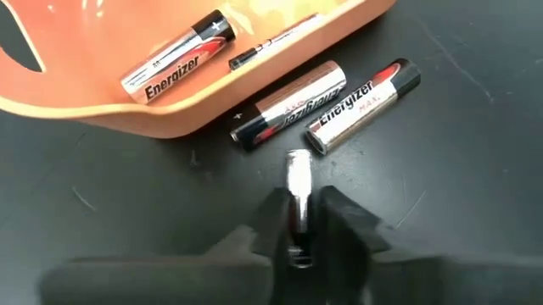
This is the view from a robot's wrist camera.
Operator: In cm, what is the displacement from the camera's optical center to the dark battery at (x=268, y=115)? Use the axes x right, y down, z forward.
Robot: (-0.2, -1.5, 11.0)
